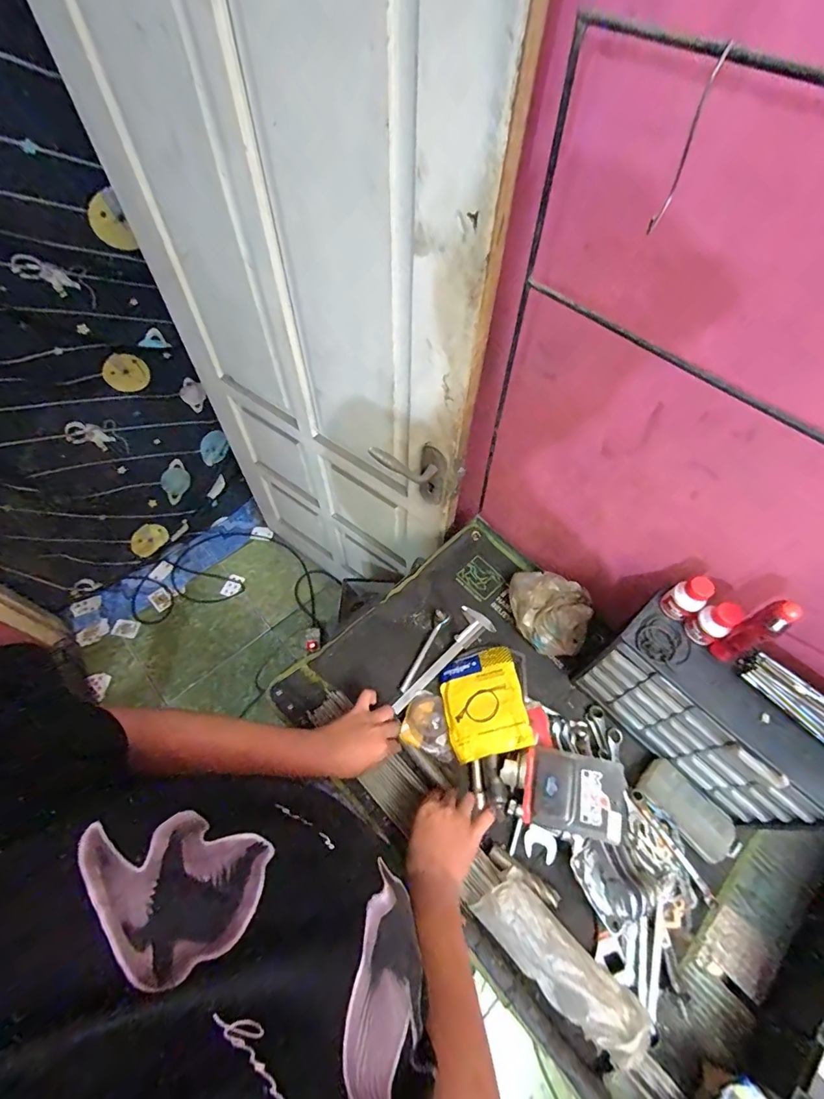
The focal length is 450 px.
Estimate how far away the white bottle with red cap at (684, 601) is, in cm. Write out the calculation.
Opposite edges: (665, 615), (711, 579)
Real span across the view: about 7.5 cm
Apparent span = sqrt((711 - 665)^2 + (615 - 579)^2) = 58 px
Depth = focal length * real span / apparent span = 450 * 7.5 / 58 = 58.2 cm
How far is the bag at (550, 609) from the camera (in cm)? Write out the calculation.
Opposite edges: (551, 572), (551, 659)
Real span across the view: about 15.0 cm
Apparent span = 659 - 572 = 87 px
Depth = focal length * real span / apparent span = 450 * 15.0 / 87 = 77.6 cm
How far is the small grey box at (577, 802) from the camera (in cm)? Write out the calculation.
Opposite edges: (530, 796), (626, 796)
Real span across the view: about 13.6 cm
Apparent span = 626 - 530 = 96 px
Depth = focal length * real span / apparent span = 450 * 13.6 / 96 = 63.8 cm
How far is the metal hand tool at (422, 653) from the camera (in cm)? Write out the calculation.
Opposite edges: (442, 611), (404, 692)
Real span across the view: about 15.8 cm
Apparent span = sqrt((442 - 404)^2 + (692 - 611)^2) = 89 px
Depth = focal length * real span / apparent span = 450 * 15.8 / 89 = 79.9 cm
